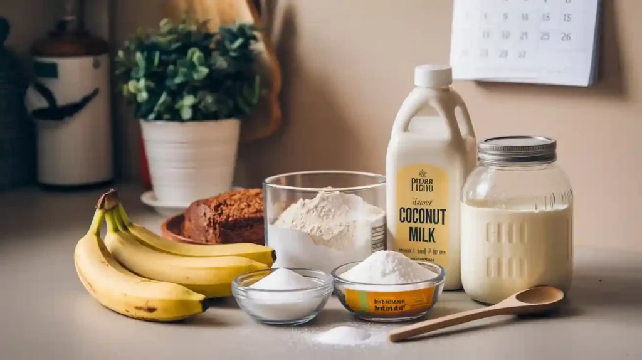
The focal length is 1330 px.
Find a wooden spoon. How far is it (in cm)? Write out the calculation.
Location: (501, 308)
Edge pixels: (388, 335), (562, 293)
Size in pixels = sqrt((562 - 388)^2 + (335 - 293)^2) = 179 px
Physical size ≈ 17.9 cm
Depth = focal length * physical size / size in pixels = 1330 * 17.9 / 179 = 133.0 cm
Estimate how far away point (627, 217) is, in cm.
154.6
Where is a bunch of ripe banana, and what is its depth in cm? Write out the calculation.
Location: (157, 268)
Edge pixels: (74, 254), (270, 266)
Size in pixels = sqrt((270 - 74)^2 + (266 - 254)^2) = 196 px
Physical size ≈ 20.8 cm
Depth = focal length * physical size / size in pixels = 1330 * 20.8 / 196 = 141.1 cm
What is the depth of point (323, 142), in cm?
180.5
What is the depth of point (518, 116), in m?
1.601
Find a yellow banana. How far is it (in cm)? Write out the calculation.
Location: (175, 264)
Edge pixels: (105, 241), (265, 268)
Size in pixels = sqrt((265 - 105)^2 + (268 - 241)^2) = 162 px
Physical size ≈ 17.2 cm
Depth = focal length * physical size / size in pixels = 1330 * 17.2 / 162 = 141.2 cm
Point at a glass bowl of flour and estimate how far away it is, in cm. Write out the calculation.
Location: (325, 217)
Edge pixels: (266, 223), (384, 212)
Size in pixels = sqrt((384 - 266)^2 + (223 - 212)^2) = 119 px
Physical size ≈ 12.9 cm
Depth = focal length * physical size / size in pixels = 1330 * 12.9 / 119 = 144.2 cm
